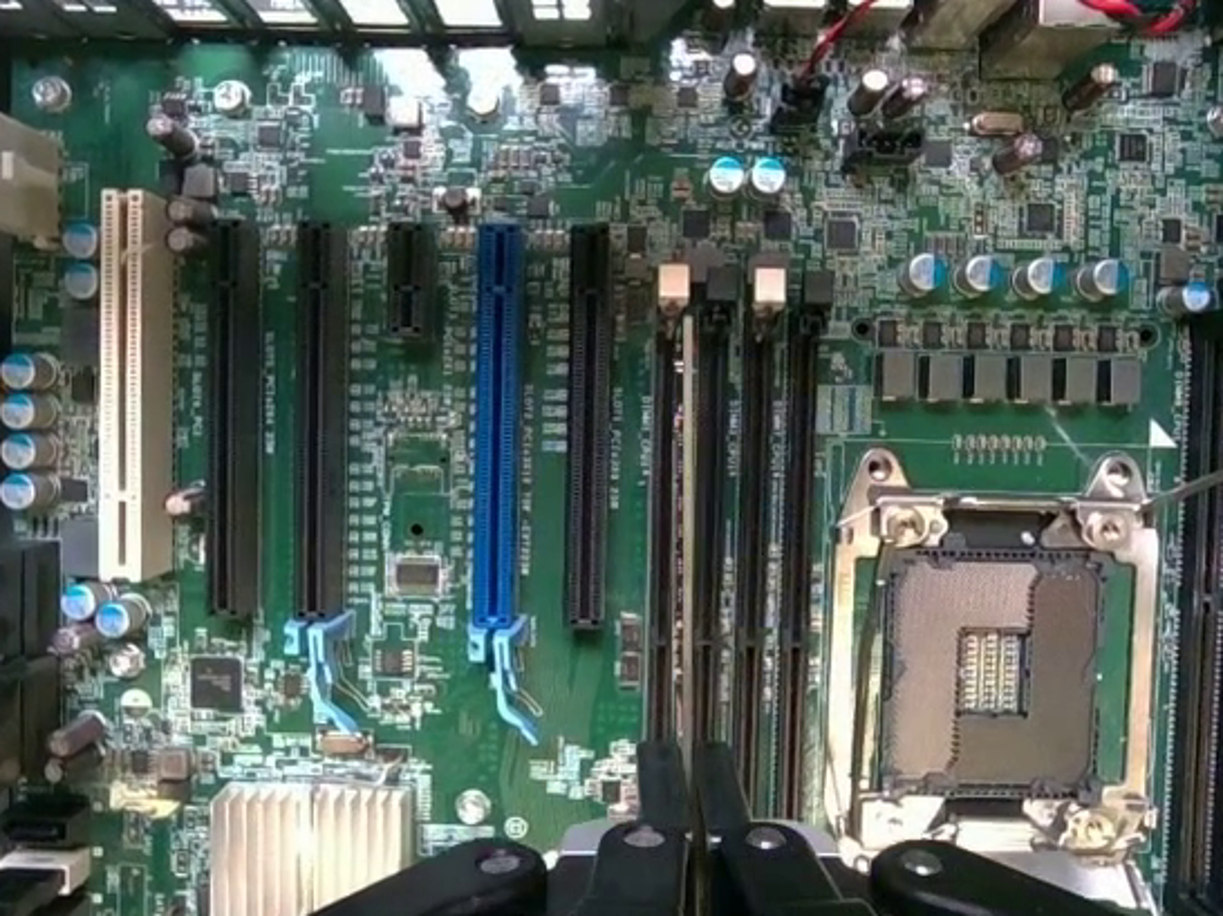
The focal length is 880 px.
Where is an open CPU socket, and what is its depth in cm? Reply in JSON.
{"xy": [997, 664], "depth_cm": 20.7}
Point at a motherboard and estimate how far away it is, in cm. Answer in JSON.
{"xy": [440, 187], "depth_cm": 20.4}
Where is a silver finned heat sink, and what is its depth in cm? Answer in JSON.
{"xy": [305, 854], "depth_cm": 20.2}
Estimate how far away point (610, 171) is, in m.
0.204
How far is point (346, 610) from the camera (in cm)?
20.7
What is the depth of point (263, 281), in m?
0.205
